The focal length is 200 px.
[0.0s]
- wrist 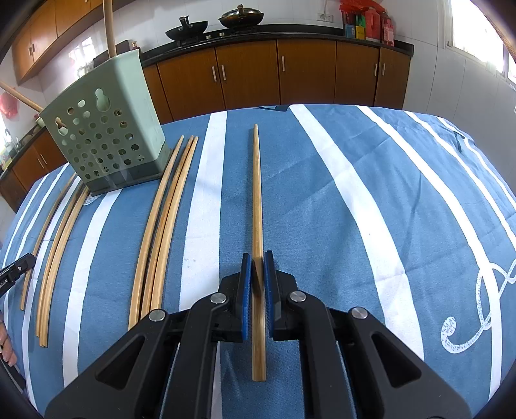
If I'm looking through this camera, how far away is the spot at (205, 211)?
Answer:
0.168 m
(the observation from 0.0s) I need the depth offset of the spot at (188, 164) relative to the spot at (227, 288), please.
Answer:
0.120 m
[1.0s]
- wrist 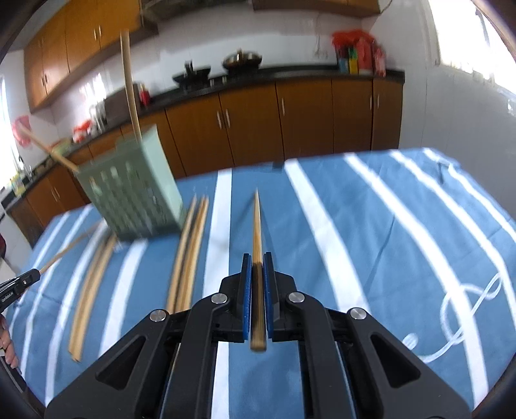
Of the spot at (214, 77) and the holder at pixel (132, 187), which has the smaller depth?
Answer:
the holder at pixel (132, 187)
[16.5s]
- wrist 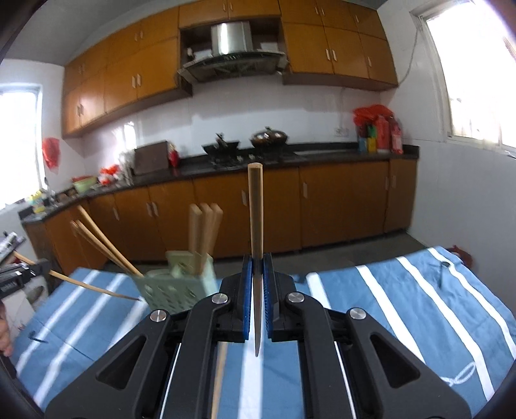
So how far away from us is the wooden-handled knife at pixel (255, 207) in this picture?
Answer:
0.102 m
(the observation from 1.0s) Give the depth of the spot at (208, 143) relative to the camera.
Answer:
1.342 m
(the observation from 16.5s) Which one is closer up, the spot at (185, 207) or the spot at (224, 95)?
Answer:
the spot at (185, 207)
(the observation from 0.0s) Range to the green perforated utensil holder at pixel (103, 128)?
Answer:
0.145 m
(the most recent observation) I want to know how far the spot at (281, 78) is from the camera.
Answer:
1.661 m
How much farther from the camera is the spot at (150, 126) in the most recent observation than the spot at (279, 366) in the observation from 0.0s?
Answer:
1.669 m
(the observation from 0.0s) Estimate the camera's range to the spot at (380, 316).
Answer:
0.096 m
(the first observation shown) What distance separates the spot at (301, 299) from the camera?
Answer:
0.073 m
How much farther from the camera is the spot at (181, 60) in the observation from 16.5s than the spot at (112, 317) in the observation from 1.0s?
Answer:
1.106 m
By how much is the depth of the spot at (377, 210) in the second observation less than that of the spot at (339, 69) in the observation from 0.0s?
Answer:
0.819 m
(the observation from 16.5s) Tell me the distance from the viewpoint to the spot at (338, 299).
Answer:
0.355 m
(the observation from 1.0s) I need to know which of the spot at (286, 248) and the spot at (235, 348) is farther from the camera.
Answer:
the spot at (286, 248)
